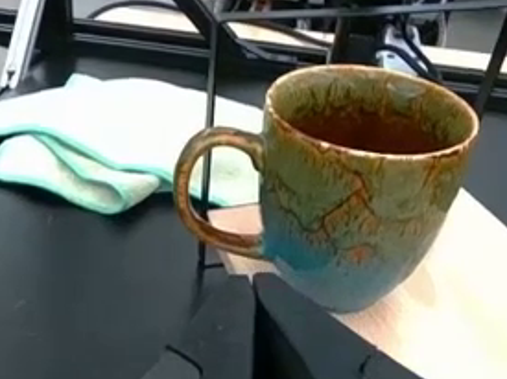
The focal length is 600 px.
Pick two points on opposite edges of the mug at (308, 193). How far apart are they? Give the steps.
Actual size ~ 12.1 cm
Endpoints: (272, 261), (377, 69)
Size in the image = sqrt((377 - 272)**2 + (261 - 69)**2) = 219 px
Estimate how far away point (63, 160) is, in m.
0.50
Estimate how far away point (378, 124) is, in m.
0.33
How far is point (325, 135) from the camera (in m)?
0.34
